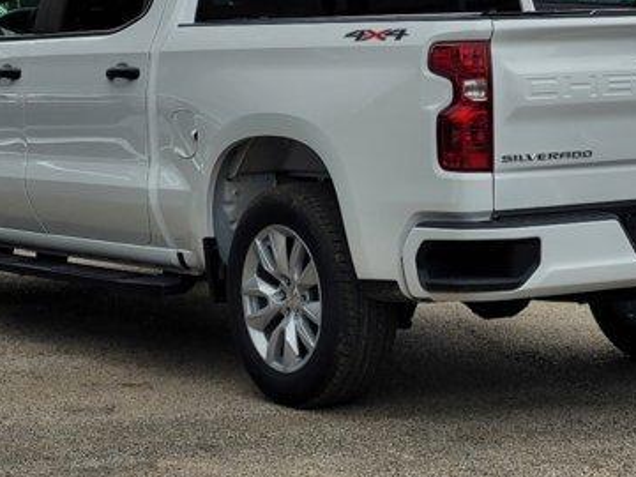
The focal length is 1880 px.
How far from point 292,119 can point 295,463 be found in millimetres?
1319

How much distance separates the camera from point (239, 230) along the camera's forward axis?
7.06 metres

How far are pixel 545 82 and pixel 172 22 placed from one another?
185cm

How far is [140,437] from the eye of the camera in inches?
256

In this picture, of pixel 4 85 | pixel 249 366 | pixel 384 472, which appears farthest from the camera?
pixel 4 85

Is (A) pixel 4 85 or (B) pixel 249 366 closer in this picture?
(B) pixel 249 366

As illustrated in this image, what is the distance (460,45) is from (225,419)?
5.40ft

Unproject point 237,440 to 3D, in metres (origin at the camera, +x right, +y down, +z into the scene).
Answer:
(-0.27, 0.69, 6.44)

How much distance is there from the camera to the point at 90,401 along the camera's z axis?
713 centimetres

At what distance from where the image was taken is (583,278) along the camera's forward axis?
635 cm

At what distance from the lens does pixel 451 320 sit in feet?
29.7

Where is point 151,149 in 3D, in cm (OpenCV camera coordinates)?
(-67, -36, 754)

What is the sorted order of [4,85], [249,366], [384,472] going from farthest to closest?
[4,85], [249,366], [384,472]

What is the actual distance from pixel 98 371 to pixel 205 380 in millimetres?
502

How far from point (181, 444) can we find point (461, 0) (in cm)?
262

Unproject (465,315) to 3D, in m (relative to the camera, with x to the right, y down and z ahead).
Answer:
(0.72, 0.38, 9.19)

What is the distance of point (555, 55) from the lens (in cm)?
628

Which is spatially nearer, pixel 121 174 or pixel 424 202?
pixel 424 202

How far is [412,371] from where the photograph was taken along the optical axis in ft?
25.4

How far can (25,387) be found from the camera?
7416mm

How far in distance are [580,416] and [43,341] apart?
2.77 meters

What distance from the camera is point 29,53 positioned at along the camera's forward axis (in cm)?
826

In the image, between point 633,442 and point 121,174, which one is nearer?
point 633,442
